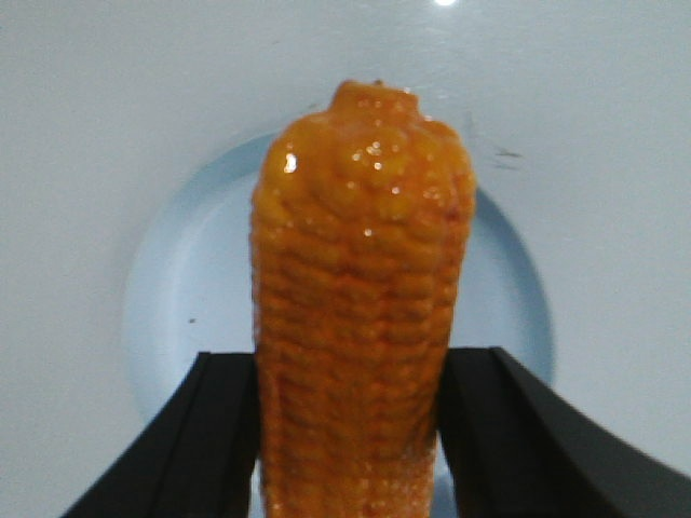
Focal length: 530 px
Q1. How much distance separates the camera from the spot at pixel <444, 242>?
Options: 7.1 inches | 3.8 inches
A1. 3.8 inches

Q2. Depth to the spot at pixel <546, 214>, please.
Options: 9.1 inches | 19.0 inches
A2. 9.1 inches

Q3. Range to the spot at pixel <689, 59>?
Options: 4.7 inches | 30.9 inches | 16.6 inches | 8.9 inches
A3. 8.9 inches

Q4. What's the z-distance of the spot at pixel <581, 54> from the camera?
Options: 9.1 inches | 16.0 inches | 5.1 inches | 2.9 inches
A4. 9.1 inches

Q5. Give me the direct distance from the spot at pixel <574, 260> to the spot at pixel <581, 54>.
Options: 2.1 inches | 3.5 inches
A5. 3.5 inches

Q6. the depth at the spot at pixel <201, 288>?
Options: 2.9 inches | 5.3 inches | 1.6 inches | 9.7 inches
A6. 9.7 inches

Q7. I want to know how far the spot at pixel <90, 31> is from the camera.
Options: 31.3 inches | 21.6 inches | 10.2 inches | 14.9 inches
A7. 10.2 inches

